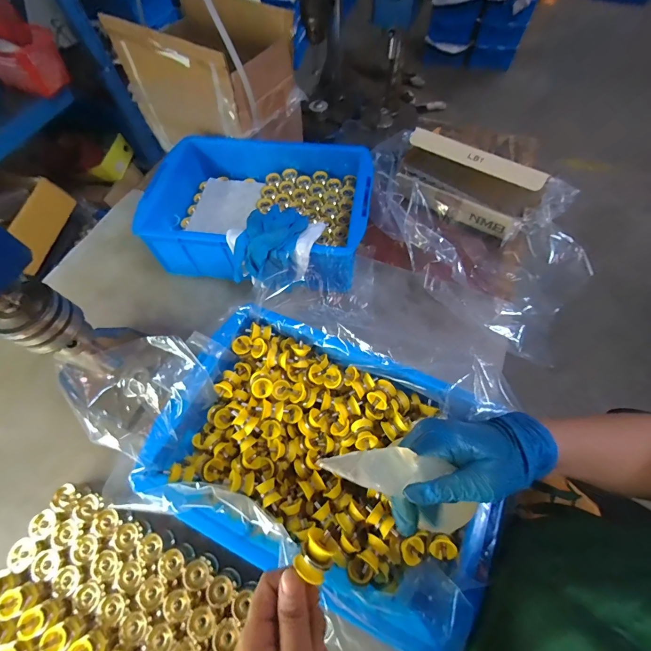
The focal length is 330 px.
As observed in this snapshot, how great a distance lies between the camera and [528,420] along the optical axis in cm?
27.5

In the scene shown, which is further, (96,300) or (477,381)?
(96,300)

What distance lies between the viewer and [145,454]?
13.41 inches

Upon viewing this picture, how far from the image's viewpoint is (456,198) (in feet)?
1.879

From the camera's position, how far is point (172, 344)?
366mm

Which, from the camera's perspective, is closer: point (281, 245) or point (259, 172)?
point (281, 245)

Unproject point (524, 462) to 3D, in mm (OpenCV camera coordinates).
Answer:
(147, 101, 243)

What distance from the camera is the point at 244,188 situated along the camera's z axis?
0.627 meters

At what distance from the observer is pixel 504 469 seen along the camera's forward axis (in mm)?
231

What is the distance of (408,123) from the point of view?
2.362 ft

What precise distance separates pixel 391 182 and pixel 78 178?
3.936ft

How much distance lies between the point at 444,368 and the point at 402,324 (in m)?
0.093

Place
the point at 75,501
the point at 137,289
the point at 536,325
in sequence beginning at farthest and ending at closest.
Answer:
the point at 137,289
the point at 536,325
the point at 75,501

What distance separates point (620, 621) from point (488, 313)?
390 millimetres

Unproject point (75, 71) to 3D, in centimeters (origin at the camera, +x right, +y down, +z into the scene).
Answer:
(-87.9, -89.2, 115.3)

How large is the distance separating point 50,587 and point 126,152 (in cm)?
147.8

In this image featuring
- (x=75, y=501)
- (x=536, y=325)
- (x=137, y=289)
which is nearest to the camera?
(x=75, y=501)

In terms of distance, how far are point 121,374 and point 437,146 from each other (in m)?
0.588

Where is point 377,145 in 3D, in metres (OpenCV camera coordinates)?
(0.096, -0.335, 0.611)

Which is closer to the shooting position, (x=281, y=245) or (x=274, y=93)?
(x=281, y=245)

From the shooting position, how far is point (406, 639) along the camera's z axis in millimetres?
276

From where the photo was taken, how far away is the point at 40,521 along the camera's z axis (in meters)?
0.397

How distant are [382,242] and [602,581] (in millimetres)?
512
